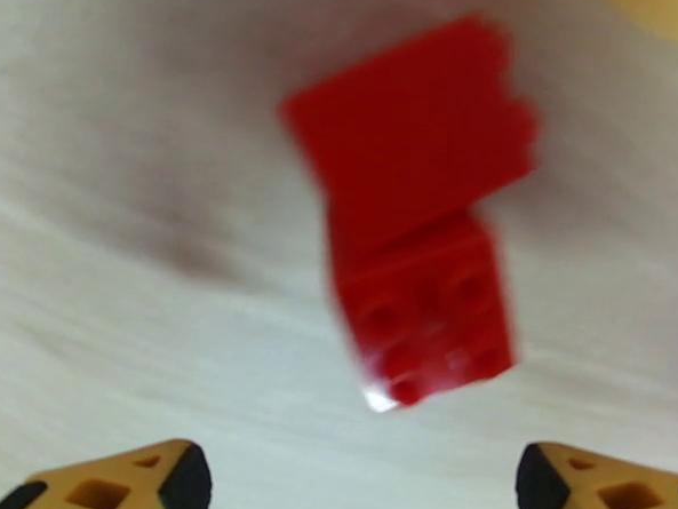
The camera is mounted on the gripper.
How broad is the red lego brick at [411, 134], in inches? That'd be about 1.4 in.
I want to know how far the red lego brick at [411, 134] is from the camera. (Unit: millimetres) It's roughly 81 mm from the lens.
